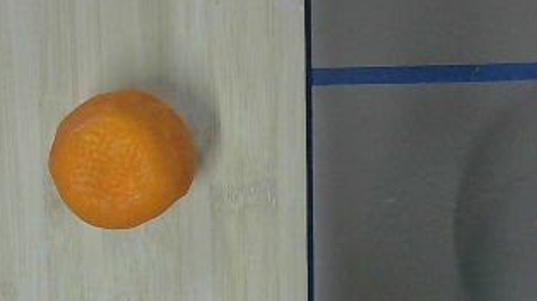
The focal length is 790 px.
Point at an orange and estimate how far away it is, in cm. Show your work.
Pixel: (120, 156)
Edge pixels: (65, 204), (177, 114)
Size in the image = √((177 − 65)² + (204 − 114)²) = 144 px
Physical size ≈ 7.3 cm
Depth = focal length × physical size / size in the image = 790 × 7.3 / 144 = 40.0 cm
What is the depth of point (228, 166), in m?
0.46
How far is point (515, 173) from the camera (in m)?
0.47
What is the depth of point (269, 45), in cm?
44.9
